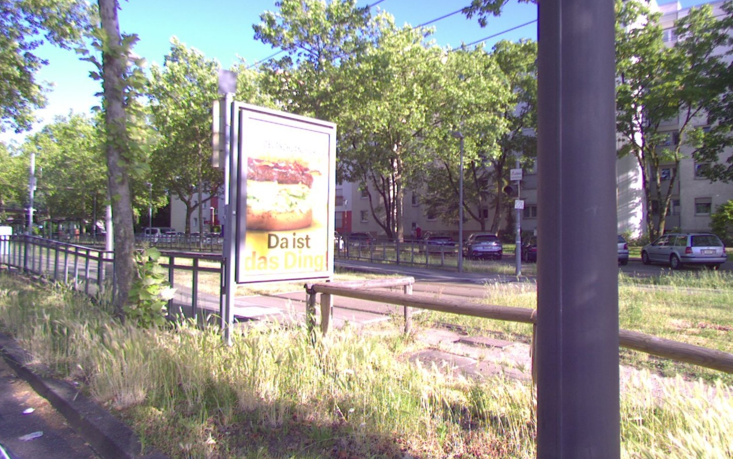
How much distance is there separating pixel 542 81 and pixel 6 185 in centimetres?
7880

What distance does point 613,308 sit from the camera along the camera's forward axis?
7.72m

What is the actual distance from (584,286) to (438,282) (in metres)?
4.20

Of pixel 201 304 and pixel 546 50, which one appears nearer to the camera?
pixel 546 50

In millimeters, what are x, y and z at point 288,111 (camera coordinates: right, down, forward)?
(-928, -1367, 5891)

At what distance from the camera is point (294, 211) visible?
19.4ft

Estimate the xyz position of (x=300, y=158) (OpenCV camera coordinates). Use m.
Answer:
(-0.79, -0.84, 5.98)

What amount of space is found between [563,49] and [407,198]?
50477 millimetres

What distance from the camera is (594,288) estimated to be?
1085 cm

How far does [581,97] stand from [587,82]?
0.07 meters

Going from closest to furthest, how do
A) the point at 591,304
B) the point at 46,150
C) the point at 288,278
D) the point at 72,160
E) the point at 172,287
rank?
1. the point at 288,278
2. the point at 172,287
3. the point at 591,304
4. the point at 72,160
5. the point at 46,150

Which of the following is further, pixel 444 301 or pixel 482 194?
pixel 482 194

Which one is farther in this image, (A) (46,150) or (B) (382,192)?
(A) (46,150)

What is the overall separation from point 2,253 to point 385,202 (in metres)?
32.2

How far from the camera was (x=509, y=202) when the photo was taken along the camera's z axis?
4274cm

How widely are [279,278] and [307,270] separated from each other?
0.42 meters

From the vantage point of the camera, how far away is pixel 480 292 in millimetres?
11211

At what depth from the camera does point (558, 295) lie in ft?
33.4

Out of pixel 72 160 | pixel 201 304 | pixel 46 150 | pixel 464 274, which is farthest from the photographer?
pixel 46 150

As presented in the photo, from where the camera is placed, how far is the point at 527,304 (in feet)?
27.9

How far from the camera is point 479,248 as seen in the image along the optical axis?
83.9 ft

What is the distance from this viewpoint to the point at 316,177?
20.2 ft

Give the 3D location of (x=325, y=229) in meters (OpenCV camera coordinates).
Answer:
(-0.50, -0.01, 6.22)
